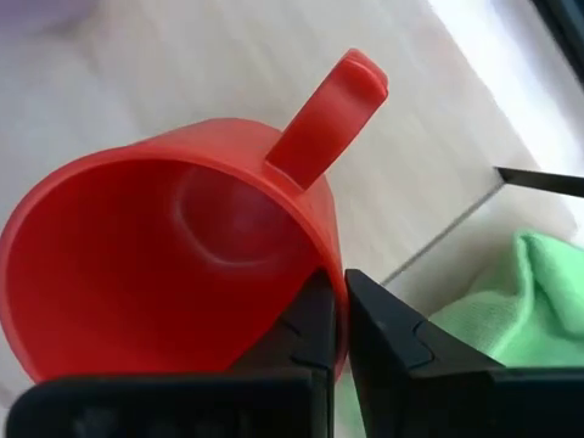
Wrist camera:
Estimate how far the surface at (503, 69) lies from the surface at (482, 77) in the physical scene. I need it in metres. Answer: 0.015
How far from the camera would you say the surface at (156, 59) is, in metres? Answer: 0.185
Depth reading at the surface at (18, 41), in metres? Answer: 0.178
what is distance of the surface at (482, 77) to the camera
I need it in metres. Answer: 0.244
